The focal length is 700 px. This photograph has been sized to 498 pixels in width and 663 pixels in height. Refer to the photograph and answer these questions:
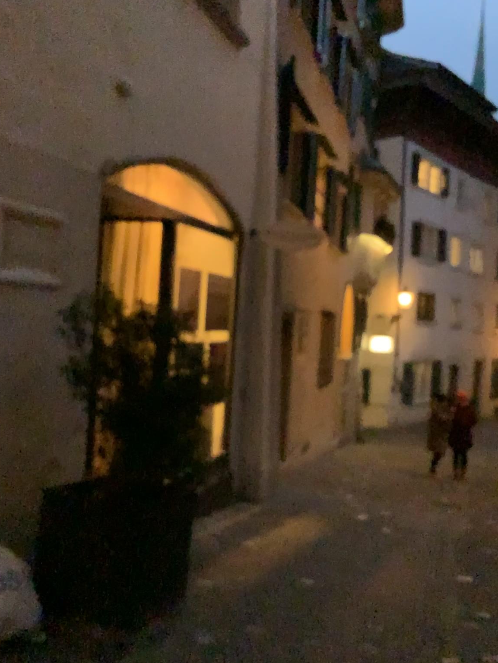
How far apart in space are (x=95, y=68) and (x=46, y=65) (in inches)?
19.3

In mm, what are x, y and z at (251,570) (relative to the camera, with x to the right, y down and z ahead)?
(13, 1508, 4442)

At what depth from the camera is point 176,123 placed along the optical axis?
485 centimetres

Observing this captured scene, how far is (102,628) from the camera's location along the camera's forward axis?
3.32 m

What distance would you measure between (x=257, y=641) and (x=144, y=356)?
4.88 feet

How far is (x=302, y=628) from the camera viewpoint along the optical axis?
141 inches

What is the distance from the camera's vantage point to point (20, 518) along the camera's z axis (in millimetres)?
3691

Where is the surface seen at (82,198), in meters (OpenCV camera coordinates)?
(-0.94, -0.75, 3.97)

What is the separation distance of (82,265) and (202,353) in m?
0.85

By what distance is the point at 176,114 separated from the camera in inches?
191

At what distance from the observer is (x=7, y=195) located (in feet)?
10.9

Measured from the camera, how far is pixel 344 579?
4.48m

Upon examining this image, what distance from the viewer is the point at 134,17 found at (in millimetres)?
4332

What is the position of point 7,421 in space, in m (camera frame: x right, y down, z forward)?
(-1.18, 0.44, 3.48)

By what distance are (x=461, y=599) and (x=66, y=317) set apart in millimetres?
2921

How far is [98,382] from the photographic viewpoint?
361 centimetres
